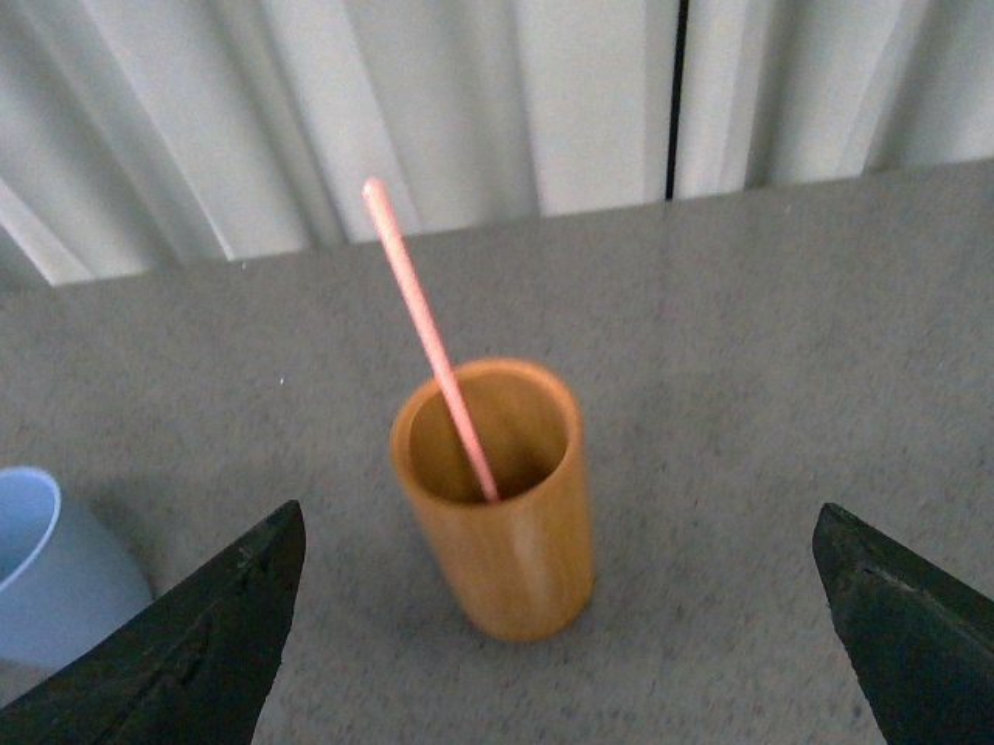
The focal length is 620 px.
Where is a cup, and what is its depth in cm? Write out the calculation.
Pixel: (516, 554)
Opposite edges: (426, 536), (583, 465)
Span in the image = √((583 - 426)² + (536 - 465)²) = 172 px
True span ≈ 7.5 cm
Depth = focal length × true span / span in the image = 620 × 7.5 / 172 = 27.0 cm
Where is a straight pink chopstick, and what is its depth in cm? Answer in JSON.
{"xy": [378, 202], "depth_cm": 25.3}
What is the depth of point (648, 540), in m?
0.355
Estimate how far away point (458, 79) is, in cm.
51.8
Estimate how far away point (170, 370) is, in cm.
51.9
